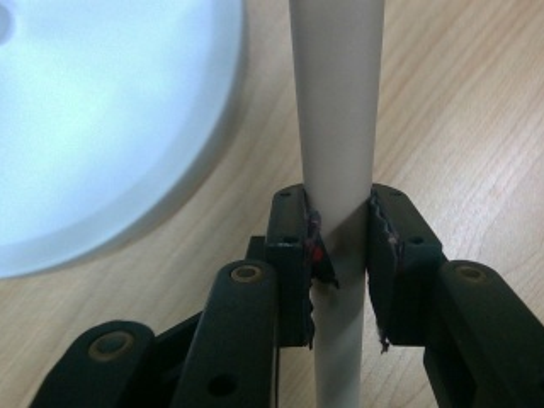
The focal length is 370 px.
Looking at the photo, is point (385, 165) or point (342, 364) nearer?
point (342, 364)

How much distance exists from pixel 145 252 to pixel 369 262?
10.2 cm

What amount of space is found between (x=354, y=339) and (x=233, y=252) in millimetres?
65

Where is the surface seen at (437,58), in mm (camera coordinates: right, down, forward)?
(74, -65, 158)

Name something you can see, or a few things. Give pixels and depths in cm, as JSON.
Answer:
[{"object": "pale rod", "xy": [339, 111], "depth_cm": 7.7}]

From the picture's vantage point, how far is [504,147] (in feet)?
0.50

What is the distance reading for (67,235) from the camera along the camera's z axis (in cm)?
15.2

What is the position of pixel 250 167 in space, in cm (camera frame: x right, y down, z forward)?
(-0.9, -1.6, 16.0)

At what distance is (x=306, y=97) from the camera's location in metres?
0.08

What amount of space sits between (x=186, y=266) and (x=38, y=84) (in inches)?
3.83

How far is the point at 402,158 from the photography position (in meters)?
0.15

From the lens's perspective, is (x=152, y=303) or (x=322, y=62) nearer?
(x=322, y=62)

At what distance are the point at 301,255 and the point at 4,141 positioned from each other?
147 mm

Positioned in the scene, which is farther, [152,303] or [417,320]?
[152,303]

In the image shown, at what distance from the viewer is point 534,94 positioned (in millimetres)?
152

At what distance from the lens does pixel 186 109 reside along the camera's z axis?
0.505ft

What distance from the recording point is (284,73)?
0.16m

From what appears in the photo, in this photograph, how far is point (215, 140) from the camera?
6.16 inches
